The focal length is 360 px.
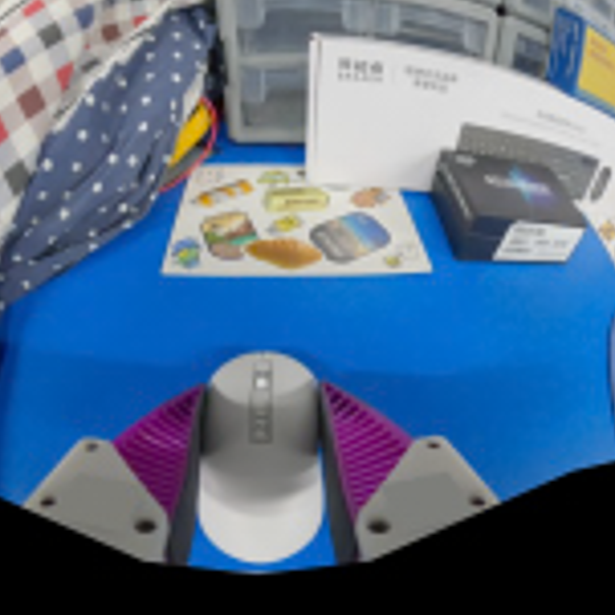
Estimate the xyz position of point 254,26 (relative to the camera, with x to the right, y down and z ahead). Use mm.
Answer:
(-40, -250, 245)

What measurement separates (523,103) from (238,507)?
0.371 m

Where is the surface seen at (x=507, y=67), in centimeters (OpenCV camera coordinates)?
(22.4, -23.4, 26.3)

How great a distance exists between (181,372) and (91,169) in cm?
16.4

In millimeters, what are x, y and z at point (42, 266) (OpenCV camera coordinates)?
(-204, -24, 221)

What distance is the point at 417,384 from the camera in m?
0.216

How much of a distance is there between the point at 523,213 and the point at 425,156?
10.7 cm

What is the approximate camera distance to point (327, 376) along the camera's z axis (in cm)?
21.6

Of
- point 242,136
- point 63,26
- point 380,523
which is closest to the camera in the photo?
point 380,523

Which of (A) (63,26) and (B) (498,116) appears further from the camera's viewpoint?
(B) (498,116)

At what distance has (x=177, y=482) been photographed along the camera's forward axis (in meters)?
0.086

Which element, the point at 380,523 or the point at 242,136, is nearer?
the point at 380,523

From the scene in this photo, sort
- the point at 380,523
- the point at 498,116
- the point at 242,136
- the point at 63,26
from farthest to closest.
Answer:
the point at 242,136
the point at 498,116
the point at 63,26
the point at 380,523

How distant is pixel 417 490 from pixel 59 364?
0.748 ft

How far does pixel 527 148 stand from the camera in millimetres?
281

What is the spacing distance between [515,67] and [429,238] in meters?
0.223

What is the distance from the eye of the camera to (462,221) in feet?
0.862

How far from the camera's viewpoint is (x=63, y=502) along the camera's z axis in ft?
0.211

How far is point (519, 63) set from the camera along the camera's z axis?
258 millimetres

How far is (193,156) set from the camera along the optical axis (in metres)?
0.331

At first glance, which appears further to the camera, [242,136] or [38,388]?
[242,136]

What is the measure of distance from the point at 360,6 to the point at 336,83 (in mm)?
94

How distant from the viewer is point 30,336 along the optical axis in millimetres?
206
